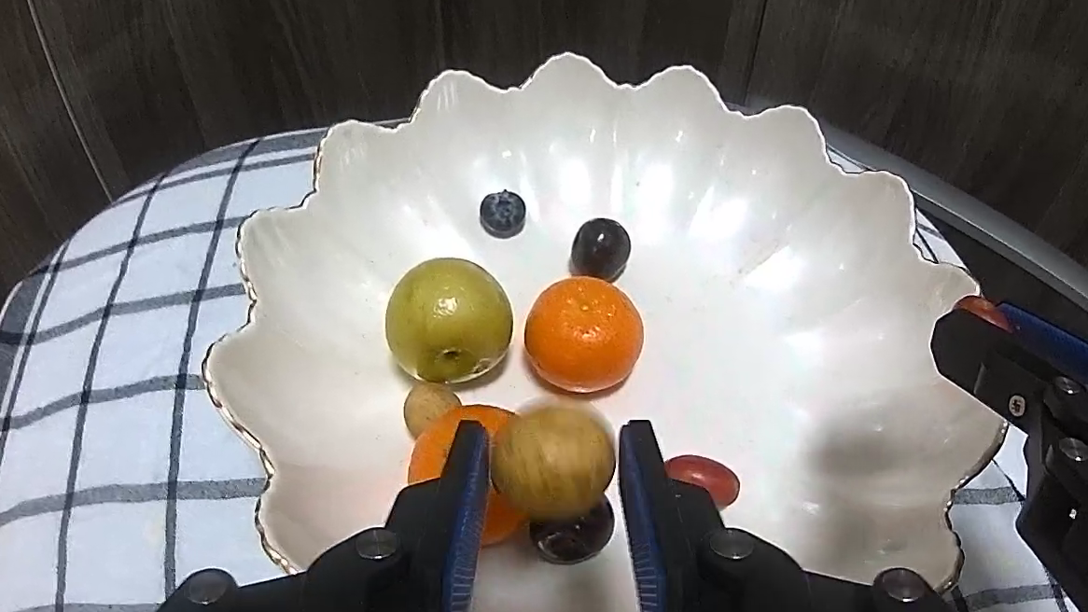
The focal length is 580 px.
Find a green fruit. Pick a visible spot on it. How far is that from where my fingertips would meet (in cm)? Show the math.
Where the fingertips would meet: at (551, 441), depth ≈ 13.1 cm
Green fruit: at (449, 318), depth ≈ 19.9 cm
Forward = object depth − fingertip depth = 19.9 − 13.1 = 6.8 cm
Right of the fingertips ≈ -3.6 cm
Down from the fingertips ≈ -2.5 cm
Straight-line distance = √(forward² + right² + down²) = √(6.8² + (-3.6)² + (-2.5)²) = 8.1 cm
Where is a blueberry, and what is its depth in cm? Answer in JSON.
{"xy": [502, 213], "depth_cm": 27.4}
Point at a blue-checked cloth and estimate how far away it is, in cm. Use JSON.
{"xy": [94, 404], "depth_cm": 20.7}
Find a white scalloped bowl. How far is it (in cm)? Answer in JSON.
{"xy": [747, 178], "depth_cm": 27.5}
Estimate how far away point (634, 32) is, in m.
0.53
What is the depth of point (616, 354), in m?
0.21
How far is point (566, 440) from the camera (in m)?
0.11
